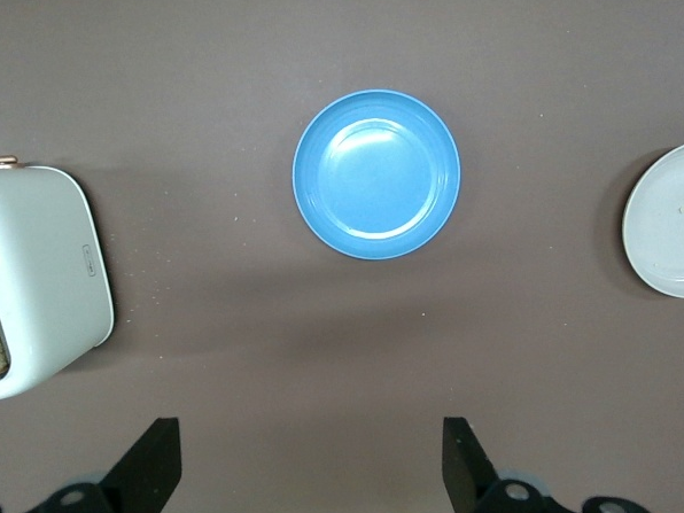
Q1. What is the true 3D distance from the beige plate located at (x=670, y=219) to the spot at pixel (x=598, y=110), in cm?
A1. 16.8 cm

Q2. how far between the spot at pixel (x=334, y=296) and the spot at pixel (x=202, y=387)
Answer in cm.
A2. 21.8 cm

Q3. Find the distance between the beige plate located at (x=670, y=219) and the camera. Answer in cm.
A3. 55.7 cm

